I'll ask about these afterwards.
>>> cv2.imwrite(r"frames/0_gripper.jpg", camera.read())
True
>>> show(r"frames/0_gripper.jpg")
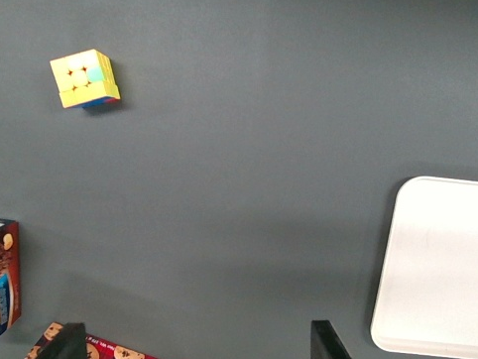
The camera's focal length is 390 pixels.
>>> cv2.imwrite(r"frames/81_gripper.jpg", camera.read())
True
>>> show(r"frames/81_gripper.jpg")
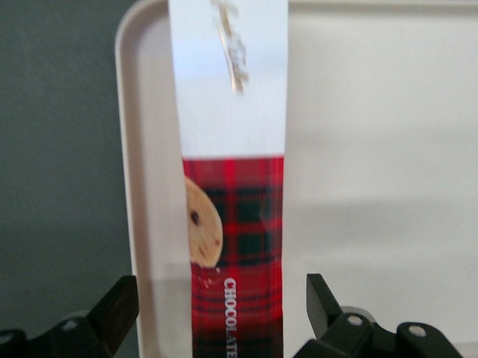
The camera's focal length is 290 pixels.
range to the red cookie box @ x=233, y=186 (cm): 11.6
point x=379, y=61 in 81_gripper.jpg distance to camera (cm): 19.3
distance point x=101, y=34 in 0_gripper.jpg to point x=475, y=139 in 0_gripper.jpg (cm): 52.2
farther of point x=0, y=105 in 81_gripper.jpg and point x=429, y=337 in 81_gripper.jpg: point x=0, y=105 in 81_gripper.jpg
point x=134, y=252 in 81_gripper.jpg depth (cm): 18.7
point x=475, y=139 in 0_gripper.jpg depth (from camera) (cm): 53.7
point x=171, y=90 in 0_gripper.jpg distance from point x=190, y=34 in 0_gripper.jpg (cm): 7.6
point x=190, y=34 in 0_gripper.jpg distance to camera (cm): 51.0
